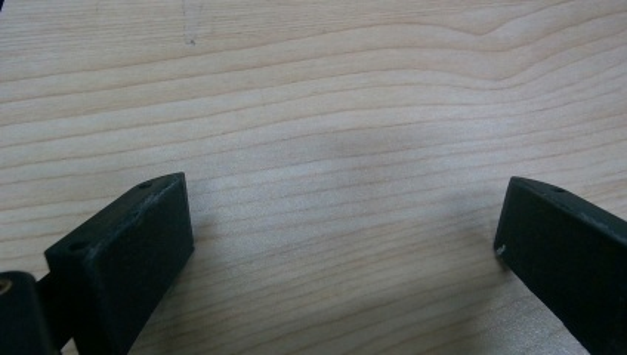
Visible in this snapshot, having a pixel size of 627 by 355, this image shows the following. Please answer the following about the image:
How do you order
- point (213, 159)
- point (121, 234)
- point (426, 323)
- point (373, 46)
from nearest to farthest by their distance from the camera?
point (121, 234), point (426, 323), point (213, 159), point (373, 46)

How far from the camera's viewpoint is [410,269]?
0.315 feet

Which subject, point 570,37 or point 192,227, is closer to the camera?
point 192,227

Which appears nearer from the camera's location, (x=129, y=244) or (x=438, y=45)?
(x=129, y=244)

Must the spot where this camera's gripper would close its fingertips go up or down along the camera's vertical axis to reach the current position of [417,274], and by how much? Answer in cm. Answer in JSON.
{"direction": "down", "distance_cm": 2.1}

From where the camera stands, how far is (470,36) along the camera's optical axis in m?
0.136

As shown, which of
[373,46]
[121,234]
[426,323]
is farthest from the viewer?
[373,46]

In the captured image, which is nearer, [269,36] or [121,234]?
[121,234]

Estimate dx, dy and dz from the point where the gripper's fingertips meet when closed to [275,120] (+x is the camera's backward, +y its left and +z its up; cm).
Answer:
(-0.5, 2.3, 2.8)

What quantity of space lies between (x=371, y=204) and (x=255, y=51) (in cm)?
8.0

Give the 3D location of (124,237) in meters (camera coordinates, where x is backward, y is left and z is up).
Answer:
(-0.062, 0.037, -0.012)

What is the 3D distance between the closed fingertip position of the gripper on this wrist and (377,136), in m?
0.026

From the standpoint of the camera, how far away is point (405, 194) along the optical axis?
0.106 m

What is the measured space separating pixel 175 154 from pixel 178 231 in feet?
0.136

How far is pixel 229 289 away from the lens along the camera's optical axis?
0.094m

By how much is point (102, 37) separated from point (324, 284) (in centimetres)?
13.7

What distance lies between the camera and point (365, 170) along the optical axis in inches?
4.32

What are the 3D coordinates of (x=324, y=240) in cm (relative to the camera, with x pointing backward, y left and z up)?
(-10.0, -0.3, -1.9)

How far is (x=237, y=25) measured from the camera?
0.139m

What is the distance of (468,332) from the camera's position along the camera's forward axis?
89 mm

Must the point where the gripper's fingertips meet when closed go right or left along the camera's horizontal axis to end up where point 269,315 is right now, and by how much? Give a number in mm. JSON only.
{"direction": "left", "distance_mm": 22}

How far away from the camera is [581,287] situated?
6.5 centimetres

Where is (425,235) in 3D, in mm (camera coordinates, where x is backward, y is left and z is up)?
(-100, -35, -18)

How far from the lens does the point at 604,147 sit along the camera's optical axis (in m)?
0.114

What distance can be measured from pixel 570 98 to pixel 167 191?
145 millimetres

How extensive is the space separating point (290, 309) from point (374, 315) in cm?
2.4

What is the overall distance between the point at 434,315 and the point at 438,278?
0.011 metres
